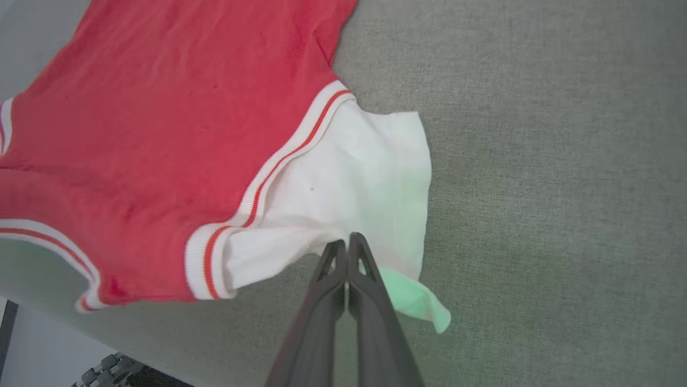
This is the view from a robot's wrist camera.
Depth of point <348, 363> from the viewer?
A: 15.9 cm B: 7.3 cm C: 74.5 cm D: 34.4 cm
A
Ranking point <196, 21> and point <551, 324> by distance from the camera, which comes out farther?
A: point <196, 21> B: point <551, 324>
A
Quick one: point <595, 206> nearer the lens than point <458, 20>?
A: Yes B: No
A
how far point <458, 20> from point <348, 363>
A: 23.1 cm B: 33.9 cm
A
Say how far point <551, 324> is from point <196, 21>.
A: 16.6 cm B: 32.7 cm
B
Estimate how far from the lens point <293, 271> is.
A: 10.2 cm B: 30.0 cm C: 17.4 cm D: 51.4 cm
C
Looking at this photo, what's the depth of point <412, 145>?
A: 15.7 cm B: 32.4 cm C: 7.6 cm D: 66.6 cm
A
Measure point <595, 206> to point <293, 271>, straight line.
A: 12.0 cm B: 17.6 cm
B
